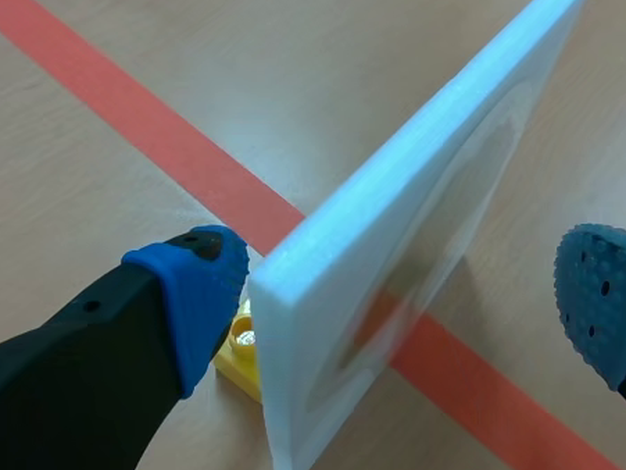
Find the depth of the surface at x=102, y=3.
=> 0.229 m.
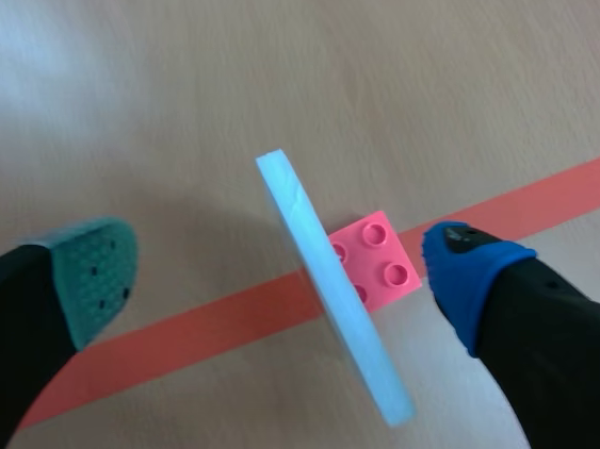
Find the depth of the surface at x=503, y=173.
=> 0.172 m.
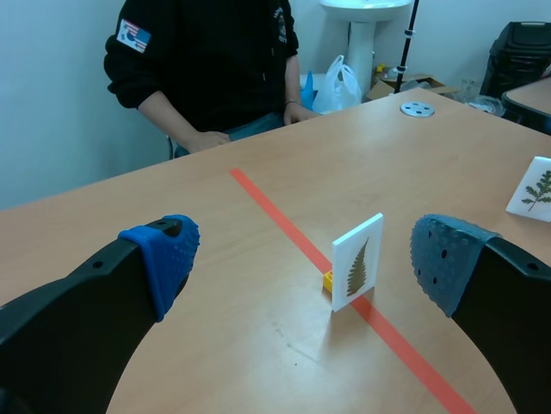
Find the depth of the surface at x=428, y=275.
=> 0.117 m.
